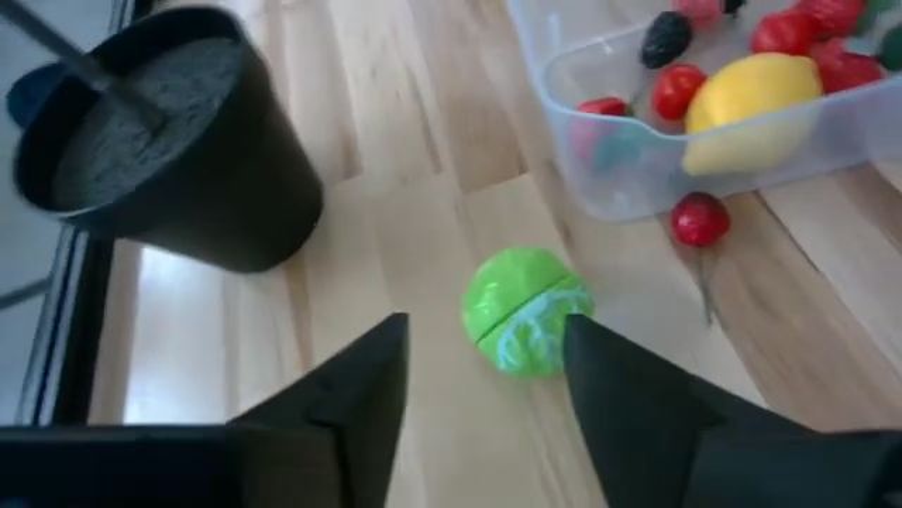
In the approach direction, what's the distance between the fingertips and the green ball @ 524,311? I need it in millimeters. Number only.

49

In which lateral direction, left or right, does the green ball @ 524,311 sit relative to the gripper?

right

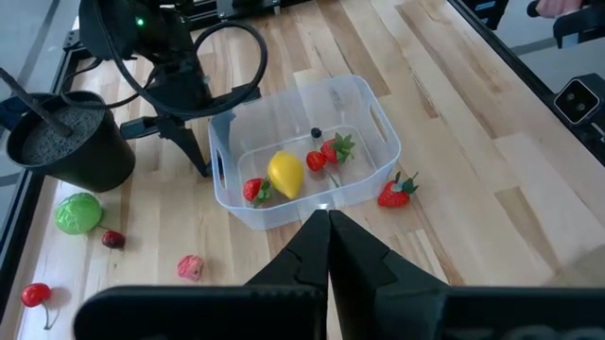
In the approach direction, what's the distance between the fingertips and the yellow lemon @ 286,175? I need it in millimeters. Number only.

239

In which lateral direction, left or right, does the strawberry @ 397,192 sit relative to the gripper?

right

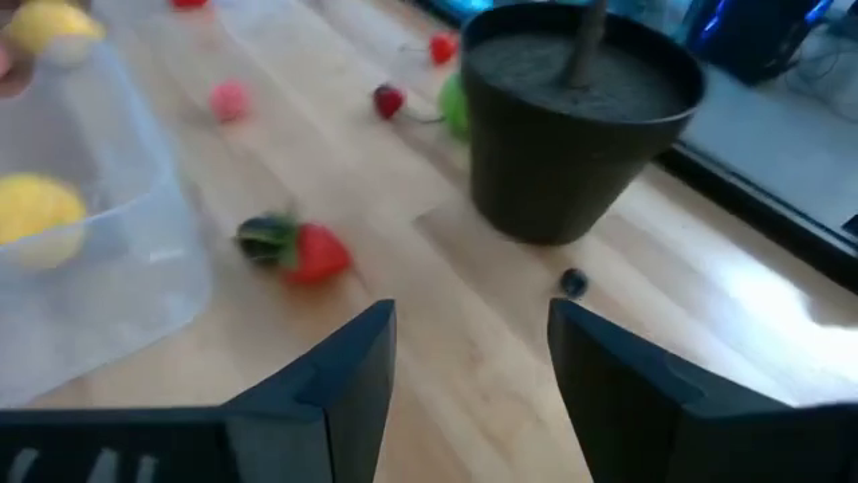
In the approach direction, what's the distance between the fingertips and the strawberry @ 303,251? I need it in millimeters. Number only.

98

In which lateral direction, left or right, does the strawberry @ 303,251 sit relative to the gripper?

left

